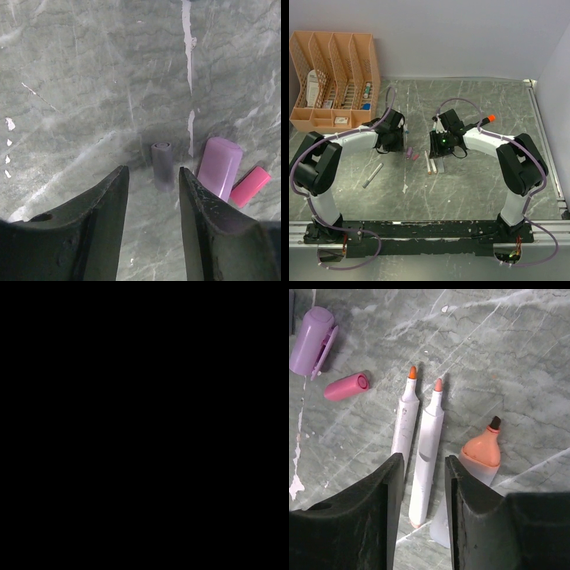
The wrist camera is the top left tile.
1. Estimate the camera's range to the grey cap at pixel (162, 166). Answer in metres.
0.157 m
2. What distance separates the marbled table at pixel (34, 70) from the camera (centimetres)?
12.8 cm
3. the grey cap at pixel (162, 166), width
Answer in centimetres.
1.3 cm
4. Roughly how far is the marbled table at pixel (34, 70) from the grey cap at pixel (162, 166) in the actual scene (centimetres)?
8.8 cm
